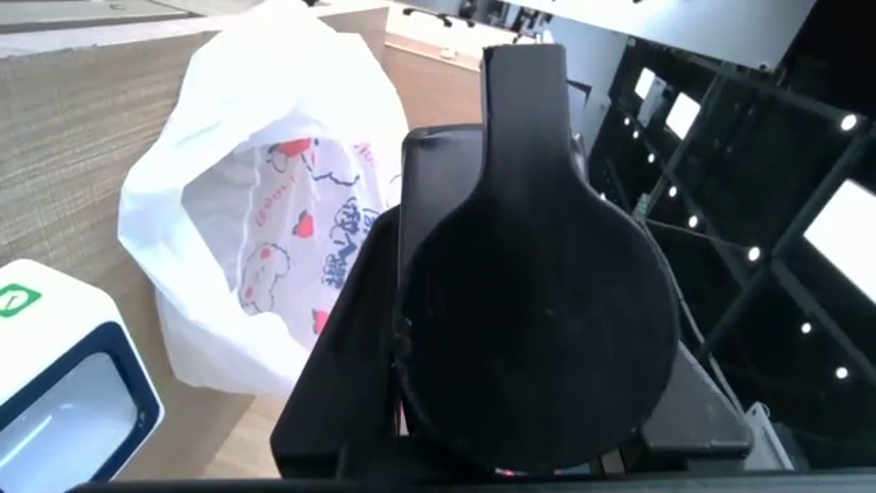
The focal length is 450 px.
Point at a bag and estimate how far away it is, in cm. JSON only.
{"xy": [260, 204], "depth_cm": 46.6}
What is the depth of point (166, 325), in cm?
35.0
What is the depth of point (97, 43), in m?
0.24
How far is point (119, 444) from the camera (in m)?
0.25
